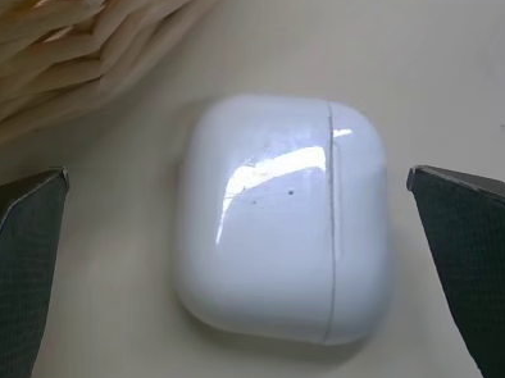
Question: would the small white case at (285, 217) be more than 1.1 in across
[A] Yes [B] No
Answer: A

